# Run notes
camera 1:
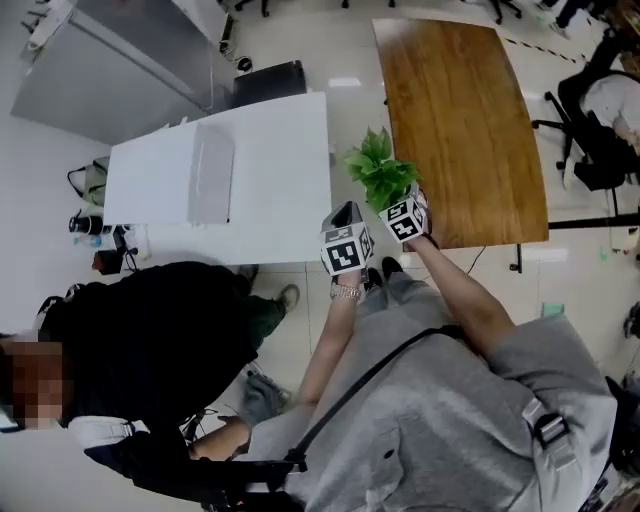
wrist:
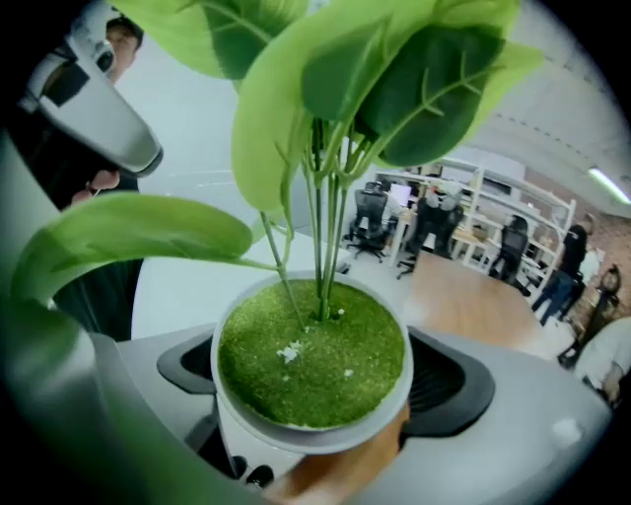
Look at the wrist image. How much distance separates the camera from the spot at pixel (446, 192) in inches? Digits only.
42.5
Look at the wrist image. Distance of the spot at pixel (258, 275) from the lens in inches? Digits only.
13.8
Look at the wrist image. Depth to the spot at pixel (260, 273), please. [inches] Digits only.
14.2
